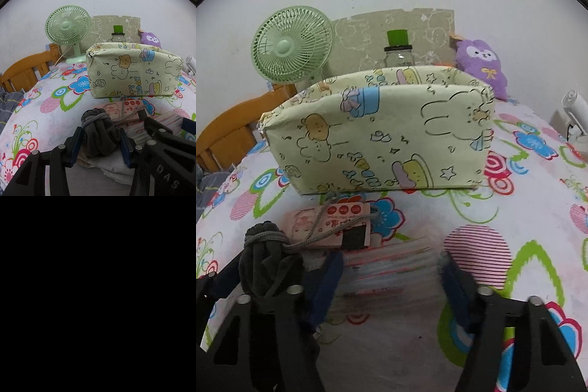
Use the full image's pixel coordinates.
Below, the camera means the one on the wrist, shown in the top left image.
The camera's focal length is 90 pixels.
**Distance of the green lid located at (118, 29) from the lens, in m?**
approximately 0.381 meters

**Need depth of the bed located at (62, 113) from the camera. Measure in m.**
approximately 0.171 meters

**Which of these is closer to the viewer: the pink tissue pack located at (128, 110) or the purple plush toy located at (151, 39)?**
the pink tissue pack

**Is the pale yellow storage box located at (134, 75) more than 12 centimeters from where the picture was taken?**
yes

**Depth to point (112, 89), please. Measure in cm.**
approximately 17.0 centimeters

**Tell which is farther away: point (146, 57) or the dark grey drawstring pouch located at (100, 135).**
point (146, 57)

